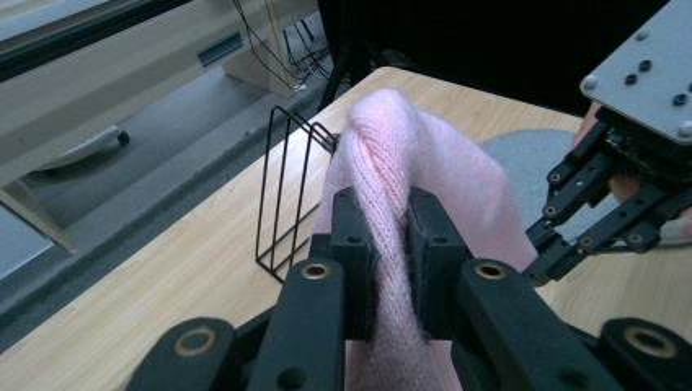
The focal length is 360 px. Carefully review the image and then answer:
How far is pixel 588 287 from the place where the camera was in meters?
0.37

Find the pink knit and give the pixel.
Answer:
(441, 153)

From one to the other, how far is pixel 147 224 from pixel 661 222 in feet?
4.83

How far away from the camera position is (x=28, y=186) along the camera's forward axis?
1.58 metres

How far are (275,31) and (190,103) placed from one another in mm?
632

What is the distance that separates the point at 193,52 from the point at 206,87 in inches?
25.62

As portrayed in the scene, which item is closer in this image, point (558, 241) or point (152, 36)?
point (558, 241)

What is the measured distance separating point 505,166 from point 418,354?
472 mm

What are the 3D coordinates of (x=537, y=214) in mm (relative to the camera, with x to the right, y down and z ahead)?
(237, 23, 437)

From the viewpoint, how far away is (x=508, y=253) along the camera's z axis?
198 mm

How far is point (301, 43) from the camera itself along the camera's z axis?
2194mm

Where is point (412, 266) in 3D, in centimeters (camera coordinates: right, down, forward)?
(1.6, 1.8, 8.9)

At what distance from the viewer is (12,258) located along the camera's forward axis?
1159mm

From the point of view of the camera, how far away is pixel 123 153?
1.66 metres

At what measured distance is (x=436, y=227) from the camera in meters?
0.08

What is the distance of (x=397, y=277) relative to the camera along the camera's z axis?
8.6 centimetres

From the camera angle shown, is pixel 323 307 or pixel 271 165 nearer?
pixel 323 307
